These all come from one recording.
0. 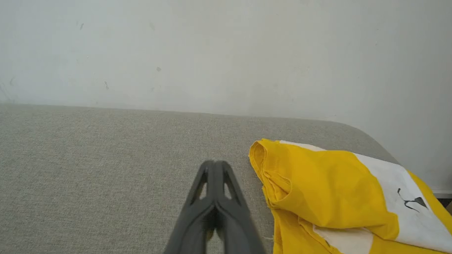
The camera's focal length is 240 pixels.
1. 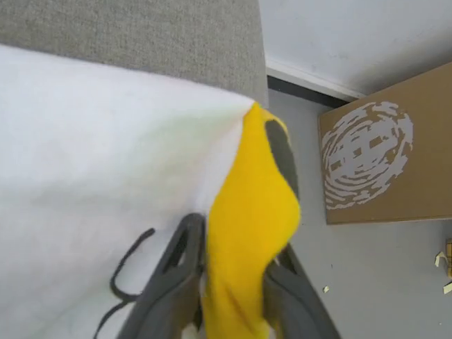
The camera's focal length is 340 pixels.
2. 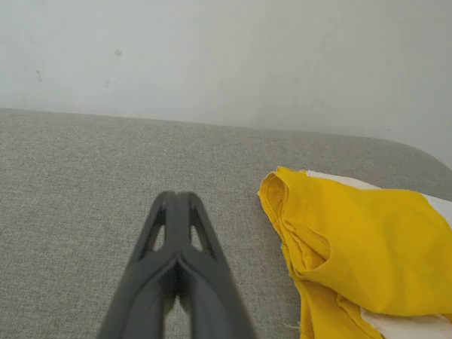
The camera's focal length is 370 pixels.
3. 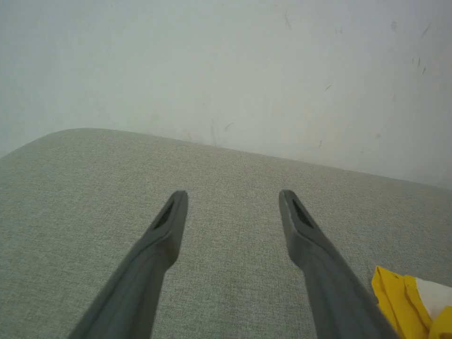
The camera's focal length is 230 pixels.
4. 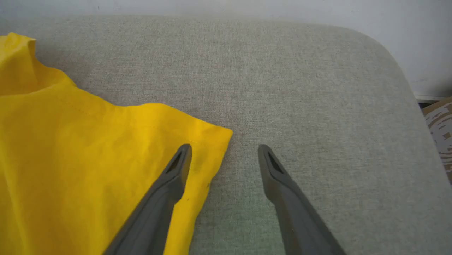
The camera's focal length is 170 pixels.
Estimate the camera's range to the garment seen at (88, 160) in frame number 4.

~4.4 in.

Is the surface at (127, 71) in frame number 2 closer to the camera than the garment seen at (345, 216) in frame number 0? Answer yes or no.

No.

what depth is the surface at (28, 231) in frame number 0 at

~8.1 in.

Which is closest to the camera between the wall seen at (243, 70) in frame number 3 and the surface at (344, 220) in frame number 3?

The surface at (344, 220) in frame number 3.

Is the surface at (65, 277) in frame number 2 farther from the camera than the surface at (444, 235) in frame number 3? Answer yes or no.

No.

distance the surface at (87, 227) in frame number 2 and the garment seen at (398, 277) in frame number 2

~8.6 in.

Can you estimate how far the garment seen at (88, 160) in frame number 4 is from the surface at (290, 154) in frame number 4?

~5.7 in.

